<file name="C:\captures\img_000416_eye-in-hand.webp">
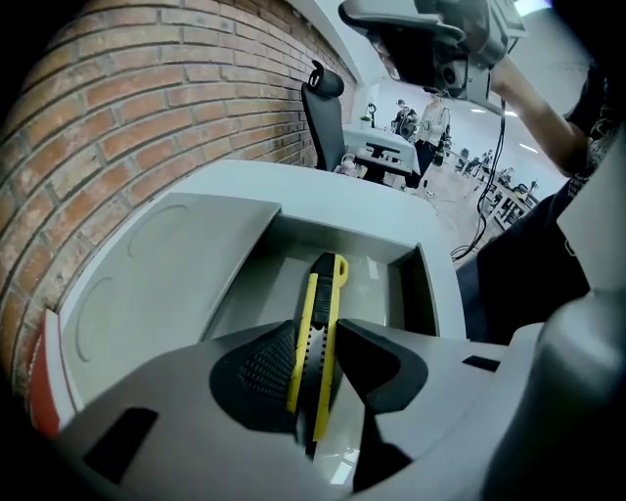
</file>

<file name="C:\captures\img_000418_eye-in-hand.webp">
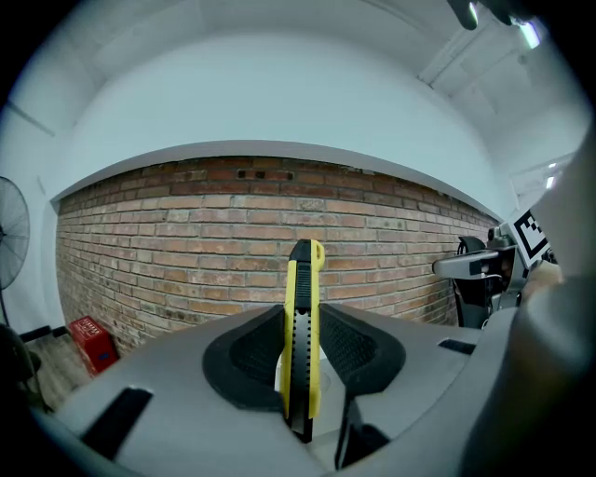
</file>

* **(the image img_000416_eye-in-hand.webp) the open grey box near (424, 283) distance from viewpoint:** 117 mm
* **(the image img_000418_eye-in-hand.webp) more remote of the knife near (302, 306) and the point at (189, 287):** the point at (189, 287)
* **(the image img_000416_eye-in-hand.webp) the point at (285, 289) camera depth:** 142 mm
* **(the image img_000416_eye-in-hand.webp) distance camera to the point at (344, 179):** 292 mm
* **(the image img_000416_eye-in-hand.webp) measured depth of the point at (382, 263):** 168 mm
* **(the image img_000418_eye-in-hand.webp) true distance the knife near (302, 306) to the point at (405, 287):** 717 mm
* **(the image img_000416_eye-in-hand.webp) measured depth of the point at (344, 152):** 904 mm
